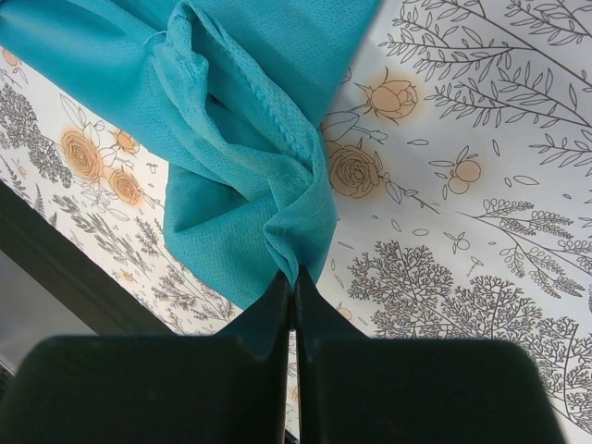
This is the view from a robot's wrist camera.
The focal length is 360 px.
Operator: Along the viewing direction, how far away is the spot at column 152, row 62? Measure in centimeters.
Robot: 16.1 centimeters.
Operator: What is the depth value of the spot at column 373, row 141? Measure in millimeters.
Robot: 166 millimeters.
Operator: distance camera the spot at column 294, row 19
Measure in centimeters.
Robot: 14.5 centimeters.
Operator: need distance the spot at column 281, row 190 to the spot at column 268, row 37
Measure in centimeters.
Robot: 6.4 centimeters.
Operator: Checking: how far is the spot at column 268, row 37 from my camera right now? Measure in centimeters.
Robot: 15.0 centimeters.
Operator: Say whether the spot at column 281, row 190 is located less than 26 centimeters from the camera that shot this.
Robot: Yes.
